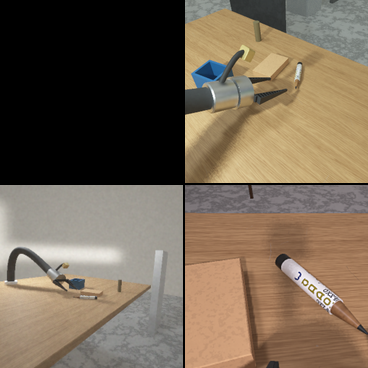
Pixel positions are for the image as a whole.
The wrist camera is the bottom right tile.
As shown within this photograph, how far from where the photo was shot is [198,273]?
23.7 cm

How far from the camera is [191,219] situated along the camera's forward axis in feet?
1.257

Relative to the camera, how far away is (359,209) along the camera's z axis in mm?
2539

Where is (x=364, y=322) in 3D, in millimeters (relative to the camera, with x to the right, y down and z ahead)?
(83, 44, 195)

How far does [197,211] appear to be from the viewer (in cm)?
266.0

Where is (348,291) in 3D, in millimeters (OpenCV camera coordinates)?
(79, 16, 229)

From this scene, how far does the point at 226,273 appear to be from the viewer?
9.21 inches

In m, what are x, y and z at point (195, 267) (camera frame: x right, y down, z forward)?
(-0.078, -0.009, 0.246)

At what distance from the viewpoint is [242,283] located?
0.221m

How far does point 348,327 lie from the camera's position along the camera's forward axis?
193 millimetres

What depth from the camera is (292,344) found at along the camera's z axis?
0.614ft

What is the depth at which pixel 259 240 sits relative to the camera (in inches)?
12.74
